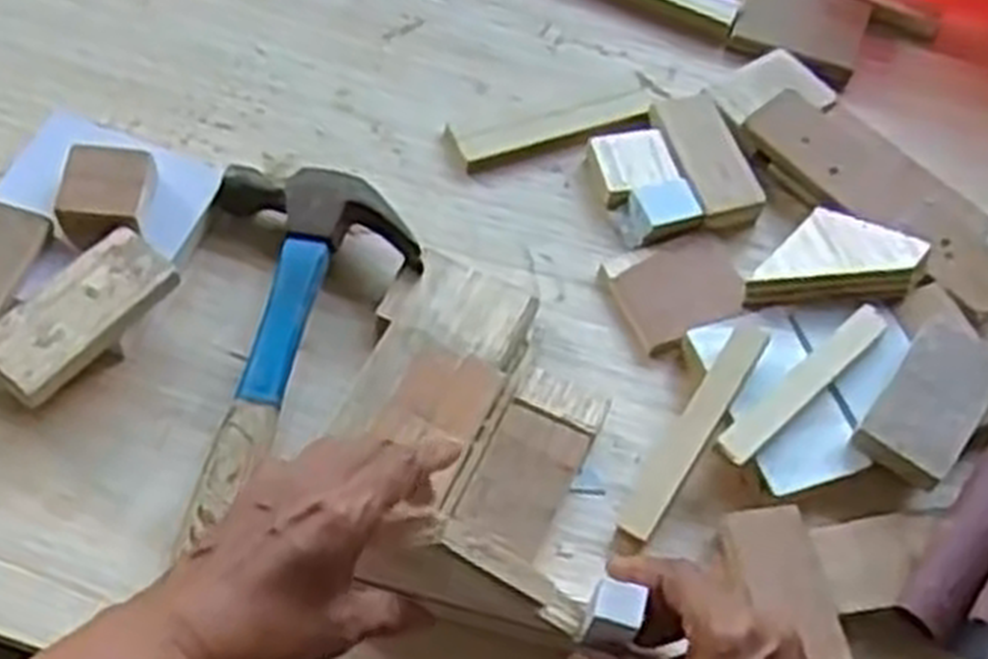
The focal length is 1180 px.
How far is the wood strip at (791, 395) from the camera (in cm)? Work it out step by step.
Endpoints: (725, 456), (878, 312)
Physical span: about 9.9 cm
Apparent span = sqrt((878 - 725)^2 + (456 - 312)^2) = 210 px
Distance from the camera = focal length * physical span / apparent span = 1180 * 9.9 / 210 = 55.6 cm
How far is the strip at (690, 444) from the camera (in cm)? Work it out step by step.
Endpoints: (755, 326), (625, 533)
Physical span: about 11.3 cm
Apparent span = sqrt((755 - 625)^2 + (533 - 326)^2) = 244 px
Distance from the camera = focal length * physical span / apparent span = 1180 * 11.3 / 244 = 54.6 cm
